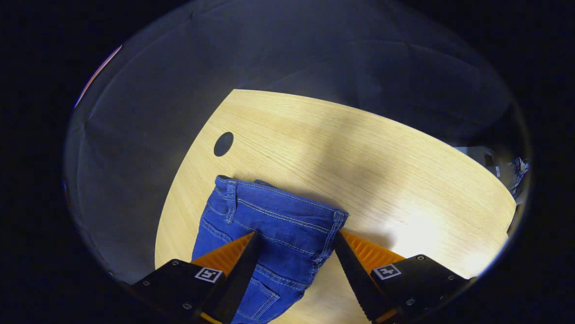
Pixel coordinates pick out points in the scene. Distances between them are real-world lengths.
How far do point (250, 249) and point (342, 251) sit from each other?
0.078 m

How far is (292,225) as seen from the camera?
143 mm

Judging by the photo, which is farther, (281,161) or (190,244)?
(190,244)

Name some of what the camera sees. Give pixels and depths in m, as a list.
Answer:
- wooden table [369, 155]: 0.164 m
- blue jeans [272, 219]: 0.154 m

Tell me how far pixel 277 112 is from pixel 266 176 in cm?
12.9

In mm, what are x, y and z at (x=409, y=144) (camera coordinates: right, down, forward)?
(144, -26, 144)

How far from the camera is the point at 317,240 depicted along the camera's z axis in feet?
0.431

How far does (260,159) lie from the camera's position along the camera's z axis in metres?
0.235

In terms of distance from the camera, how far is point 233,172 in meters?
0.252

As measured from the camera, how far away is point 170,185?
1.188ft

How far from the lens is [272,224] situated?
0.151 m

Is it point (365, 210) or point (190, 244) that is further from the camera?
point (190, 244)

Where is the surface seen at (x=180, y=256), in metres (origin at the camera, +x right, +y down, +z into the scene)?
(-0.272, 0.260, 0.252)

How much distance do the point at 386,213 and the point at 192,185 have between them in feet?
1.180

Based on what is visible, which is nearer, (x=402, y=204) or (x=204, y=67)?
(x=402, y=204)

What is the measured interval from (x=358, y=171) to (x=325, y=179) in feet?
0.132

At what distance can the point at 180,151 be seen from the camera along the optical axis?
35.4cm

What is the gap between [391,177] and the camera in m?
0.143
